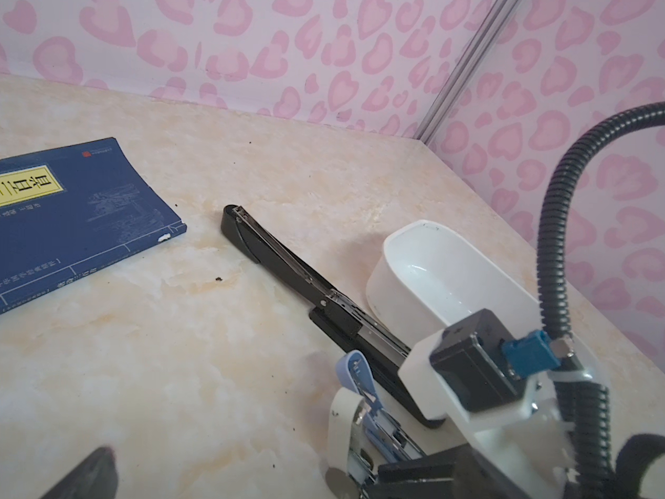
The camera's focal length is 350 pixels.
Query: If this photo were rotated 180 degrees, would the blue book end up to the right or left of the long black stapler?
Result: right
Query: If the robot turned its wrist camera as little as possible so that the blue book ended up dead centre, would it turn right or left?
Result: left
Query: Turn the image upside down: which of the long black stapler or the blue book would now appear lower?
Result: the blue book
